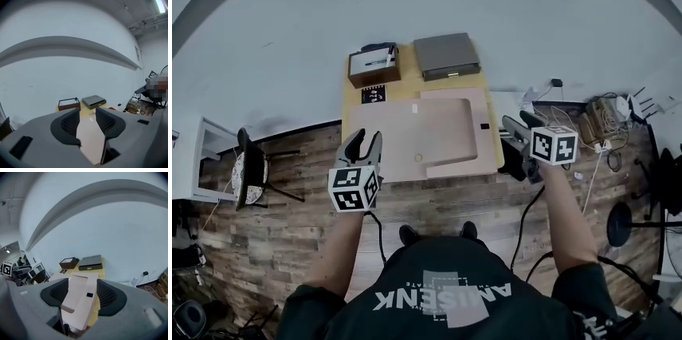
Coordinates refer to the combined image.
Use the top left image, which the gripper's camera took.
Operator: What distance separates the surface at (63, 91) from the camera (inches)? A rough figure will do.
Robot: Approximately 23 in
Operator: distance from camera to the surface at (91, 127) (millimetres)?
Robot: Approximately 269 mm
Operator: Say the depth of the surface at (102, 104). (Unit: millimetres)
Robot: Approximately 541 mm
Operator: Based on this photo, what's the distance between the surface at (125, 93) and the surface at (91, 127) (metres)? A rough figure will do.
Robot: Approximately 1.36 m
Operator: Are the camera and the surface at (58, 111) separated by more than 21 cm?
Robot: Yes
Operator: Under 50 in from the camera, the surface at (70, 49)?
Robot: Yes
